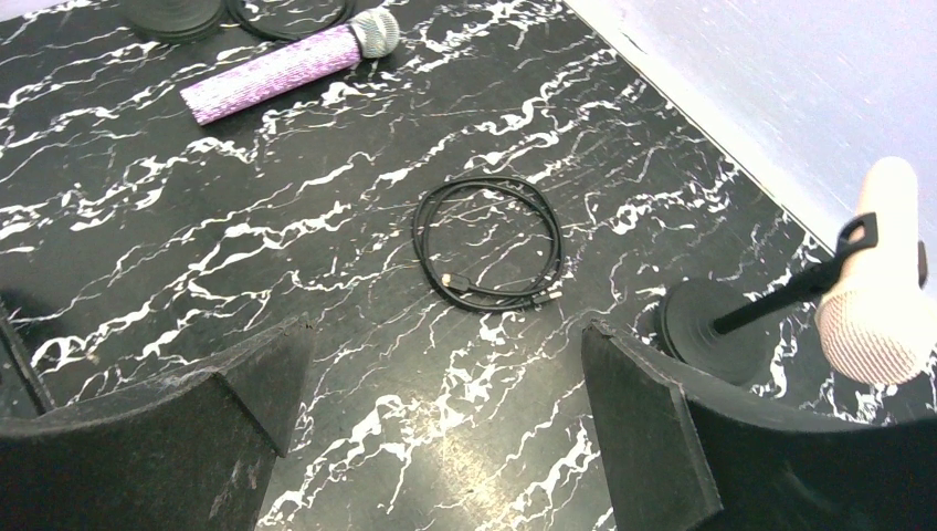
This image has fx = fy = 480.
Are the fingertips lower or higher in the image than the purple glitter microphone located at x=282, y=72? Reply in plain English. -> In the image, the fingertips appear lower than the purple glitter microphone located at x=282, y=72.
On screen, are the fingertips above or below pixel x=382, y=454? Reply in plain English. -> The fingertips appear above pixel x=382, y=454 in the image.
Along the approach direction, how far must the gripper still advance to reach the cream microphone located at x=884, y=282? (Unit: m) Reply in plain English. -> 0.067 meters or so.
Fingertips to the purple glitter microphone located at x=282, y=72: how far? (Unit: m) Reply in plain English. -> It measures 0.448 meters.
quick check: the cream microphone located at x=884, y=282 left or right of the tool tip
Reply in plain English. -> Going by the photo, right.
